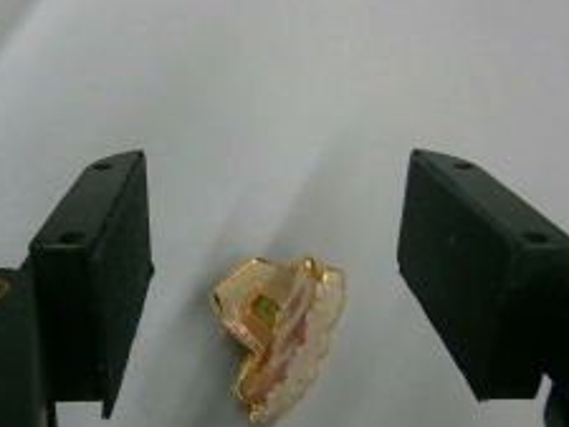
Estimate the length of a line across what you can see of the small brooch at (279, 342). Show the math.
Physical span ≈ 3.4 cm
Edge pixels: (279, 264), (279, 415)
Span in pixels = 415 - 264 = 151 px
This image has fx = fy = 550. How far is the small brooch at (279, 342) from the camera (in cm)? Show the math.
Distance = focal length × physical span / span in pixels = 550 × 3.4 / 151 = 12.4 cm
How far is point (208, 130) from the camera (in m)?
0.142
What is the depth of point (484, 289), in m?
0.075
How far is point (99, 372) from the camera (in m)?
0.076
